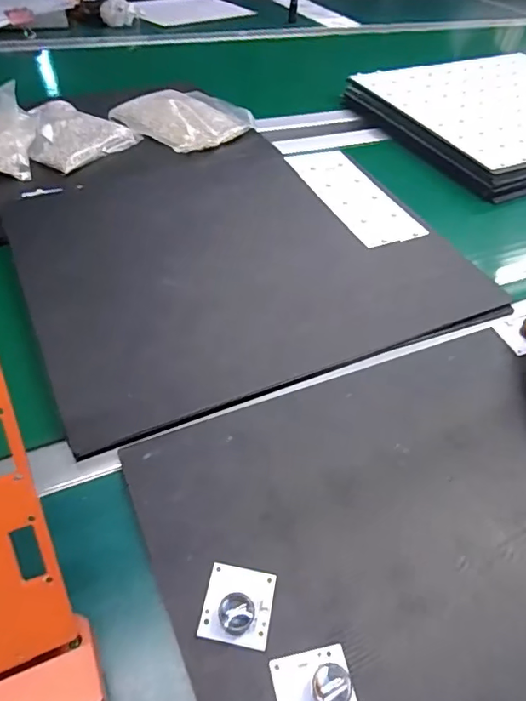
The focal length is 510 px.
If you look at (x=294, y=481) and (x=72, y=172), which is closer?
(x=294, y=481)

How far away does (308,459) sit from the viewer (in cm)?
42.1

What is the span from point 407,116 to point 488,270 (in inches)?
20.03

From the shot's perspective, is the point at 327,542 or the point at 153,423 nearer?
the point at 327,542

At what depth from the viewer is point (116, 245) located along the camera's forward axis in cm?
55.3

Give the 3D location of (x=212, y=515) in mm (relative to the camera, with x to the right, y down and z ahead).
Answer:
(-38, 124, 380)

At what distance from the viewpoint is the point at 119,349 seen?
458 millimetres

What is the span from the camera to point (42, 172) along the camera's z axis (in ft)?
2.188

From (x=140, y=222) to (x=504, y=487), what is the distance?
0.467m

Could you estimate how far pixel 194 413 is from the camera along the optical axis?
0.436 m

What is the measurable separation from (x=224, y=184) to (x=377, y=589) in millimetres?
521

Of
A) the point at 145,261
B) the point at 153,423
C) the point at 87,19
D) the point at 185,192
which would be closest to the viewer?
the point at 153,423

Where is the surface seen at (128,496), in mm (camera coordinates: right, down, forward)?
(-103, 112, 386)

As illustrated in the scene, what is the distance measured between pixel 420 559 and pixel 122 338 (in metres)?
0.311

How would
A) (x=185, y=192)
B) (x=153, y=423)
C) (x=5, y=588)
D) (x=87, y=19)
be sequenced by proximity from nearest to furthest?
(x=5, y=588), (x=153, y=423), (x=185, y=192), (x=87, y=19)

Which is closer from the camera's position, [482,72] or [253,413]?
[253,413]

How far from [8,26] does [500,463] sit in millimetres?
1173

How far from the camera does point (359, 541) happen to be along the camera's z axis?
14.89 inches

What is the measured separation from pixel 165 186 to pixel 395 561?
51.9cm

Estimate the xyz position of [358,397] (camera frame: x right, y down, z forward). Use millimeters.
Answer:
(88, 43, 463)

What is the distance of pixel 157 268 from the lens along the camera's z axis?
541mm

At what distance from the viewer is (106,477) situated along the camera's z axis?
0.395m

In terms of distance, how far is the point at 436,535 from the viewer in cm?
38.2
